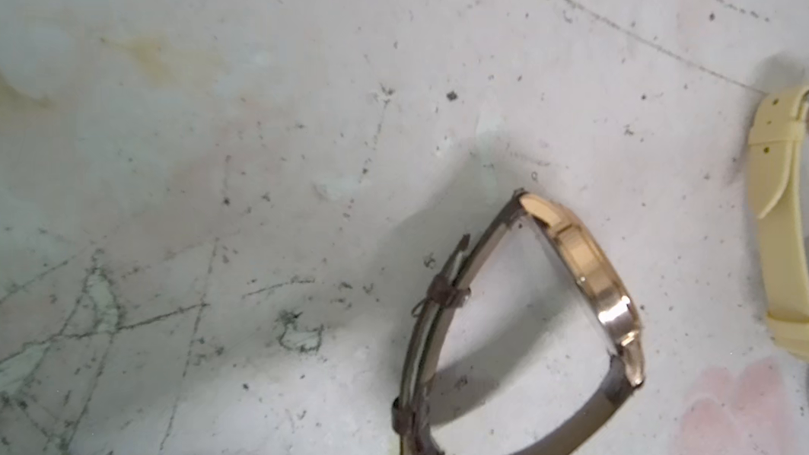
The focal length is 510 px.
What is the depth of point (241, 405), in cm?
13.2
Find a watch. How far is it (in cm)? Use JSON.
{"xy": [578, 242], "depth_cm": 13.2}
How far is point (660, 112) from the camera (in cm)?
15.2
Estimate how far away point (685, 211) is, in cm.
15.9
